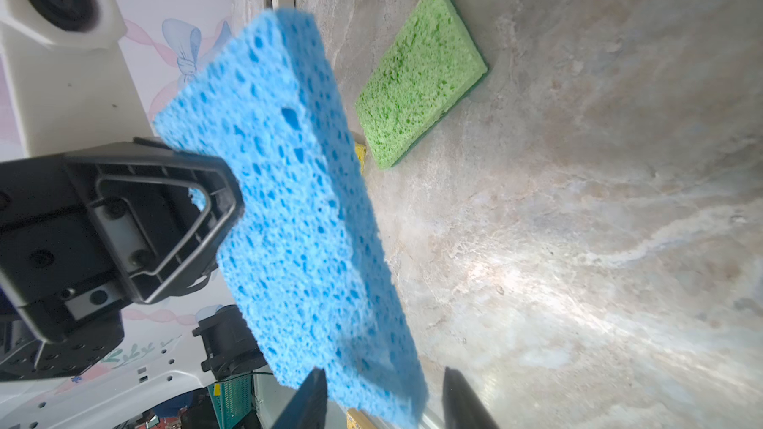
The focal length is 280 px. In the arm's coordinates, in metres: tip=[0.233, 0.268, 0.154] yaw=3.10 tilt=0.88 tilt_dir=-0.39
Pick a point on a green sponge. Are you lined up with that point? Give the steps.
Green sponge: pixel (421, 74)
Going straight down, the gripper lands at: (543, 274)
Gap right in the picture: about -0.089 m
Gap up in the picture: about 0.128 m
Picture right, in the arm's axes = (cos(yaw), sin(yaw)) = (cos(3.10), sin(3.10)) = (-0.999, 0.042)
Picture up, in the arm's axes = (-sin(yaw), cos(yaw)) = (-0.042, -0.999)
Move = gap right * picture right + gap up * picture up = -0.089 * (-0.999, 0.042) + 0.128 * (-0.042, -0.999) = (0.084, -0.132) m
Target = tip + move = (0.233, 0.268) + (0.084, -0.132) = (0.317, 0.136) m
Length of the move = sqrt(0.084^2 + (-0.132)^2) = 0.156 m
Lined up (within 0.02 m)? 0.156 >= 0.02, so no
